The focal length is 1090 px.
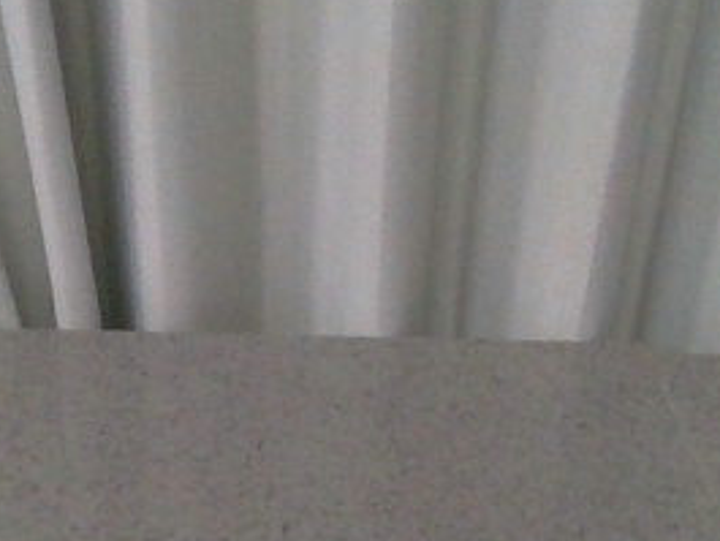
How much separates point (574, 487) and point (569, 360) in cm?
13.3

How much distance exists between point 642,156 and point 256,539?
343mm

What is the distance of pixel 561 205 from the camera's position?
68.7 cm

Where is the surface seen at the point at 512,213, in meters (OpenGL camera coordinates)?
(0.097, 0.036, -0.710)

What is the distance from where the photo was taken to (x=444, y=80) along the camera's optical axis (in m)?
0.667

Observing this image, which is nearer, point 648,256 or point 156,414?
point 156,414

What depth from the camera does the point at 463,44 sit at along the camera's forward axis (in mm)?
663

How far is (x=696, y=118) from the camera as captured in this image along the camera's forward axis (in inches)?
27.42

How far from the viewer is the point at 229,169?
686mm

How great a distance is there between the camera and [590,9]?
2.059 feet

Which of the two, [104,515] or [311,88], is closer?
[104,515]

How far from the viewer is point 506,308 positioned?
73.9 centimetres

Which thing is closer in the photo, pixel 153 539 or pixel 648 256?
pixel 153 539

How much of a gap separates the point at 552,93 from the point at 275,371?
9.22 inches

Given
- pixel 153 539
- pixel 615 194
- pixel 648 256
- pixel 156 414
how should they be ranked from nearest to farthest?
pixel 153 539, pixel 156 414, pixel 615 194, pixel 648 256

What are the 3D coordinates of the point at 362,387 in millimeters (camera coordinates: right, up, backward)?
(1, -70, -647)

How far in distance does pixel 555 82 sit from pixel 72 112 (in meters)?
0.292

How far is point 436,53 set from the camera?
65.1cm

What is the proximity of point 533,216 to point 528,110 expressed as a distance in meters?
0.068

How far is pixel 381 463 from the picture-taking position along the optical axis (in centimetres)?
58.0

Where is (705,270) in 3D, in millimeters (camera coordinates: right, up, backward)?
(227, -1, -732)

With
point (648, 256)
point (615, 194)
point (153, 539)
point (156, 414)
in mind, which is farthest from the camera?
point (648, 256)

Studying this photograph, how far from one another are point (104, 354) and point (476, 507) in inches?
10.13
